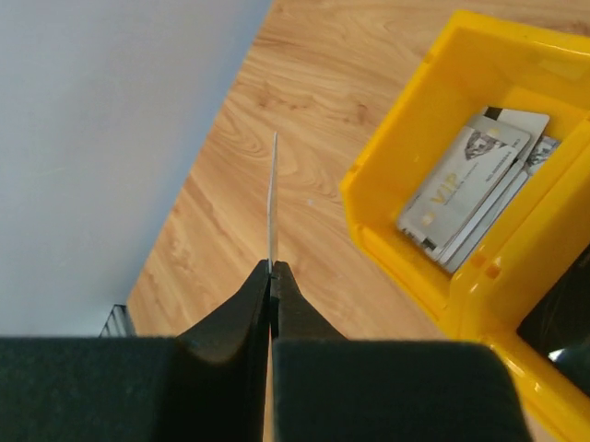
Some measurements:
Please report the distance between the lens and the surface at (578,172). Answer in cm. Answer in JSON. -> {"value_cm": 18.6}
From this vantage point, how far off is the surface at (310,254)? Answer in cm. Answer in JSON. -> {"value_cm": 40.8}
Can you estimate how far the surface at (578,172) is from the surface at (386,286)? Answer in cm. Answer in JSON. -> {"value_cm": 17.7}
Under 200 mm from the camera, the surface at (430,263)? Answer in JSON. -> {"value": false}
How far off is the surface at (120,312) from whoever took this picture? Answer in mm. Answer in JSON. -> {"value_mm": 721}
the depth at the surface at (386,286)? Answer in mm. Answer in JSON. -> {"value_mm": 335}
